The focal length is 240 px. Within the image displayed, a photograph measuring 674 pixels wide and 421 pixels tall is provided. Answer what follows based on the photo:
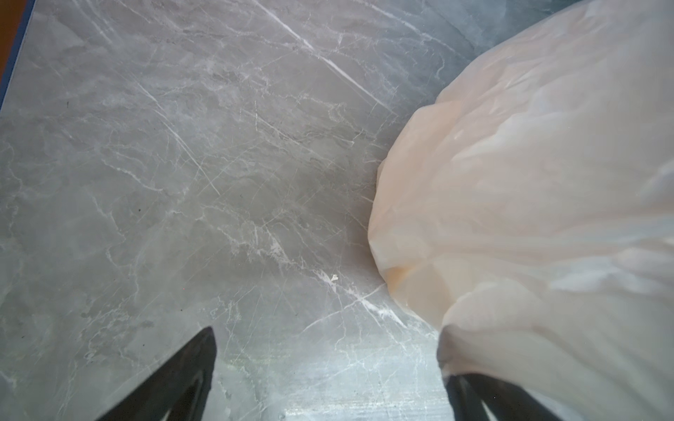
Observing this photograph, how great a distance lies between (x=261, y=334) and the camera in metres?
0.239

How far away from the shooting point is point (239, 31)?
0.335 m

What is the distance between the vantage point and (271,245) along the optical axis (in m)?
0.261

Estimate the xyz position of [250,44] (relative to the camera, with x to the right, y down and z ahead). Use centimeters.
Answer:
(-11.1, -21.1, 33.0)

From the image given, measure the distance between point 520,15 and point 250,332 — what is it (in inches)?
21.72

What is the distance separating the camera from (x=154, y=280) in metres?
0.249

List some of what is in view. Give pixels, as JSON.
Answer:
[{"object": "plastic bag", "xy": [529, 219]}]

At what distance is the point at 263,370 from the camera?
0.757 ft

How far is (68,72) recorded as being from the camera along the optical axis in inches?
12.27

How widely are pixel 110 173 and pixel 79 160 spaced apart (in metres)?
0.043

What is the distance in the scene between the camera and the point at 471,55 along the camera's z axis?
336mm

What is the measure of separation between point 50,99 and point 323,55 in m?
0.355

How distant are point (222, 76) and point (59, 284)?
284 mm

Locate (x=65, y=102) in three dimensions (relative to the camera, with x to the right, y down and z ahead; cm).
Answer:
(-33.6, -12.3, 30.0)

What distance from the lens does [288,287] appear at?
0.823 feet

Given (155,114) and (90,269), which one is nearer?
(90,269)

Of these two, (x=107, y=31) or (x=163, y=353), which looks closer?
(x=163, y=353)

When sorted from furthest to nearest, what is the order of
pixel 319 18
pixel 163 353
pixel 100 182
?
pixel 319 18 > pixel 100 182 > pixel 163 353
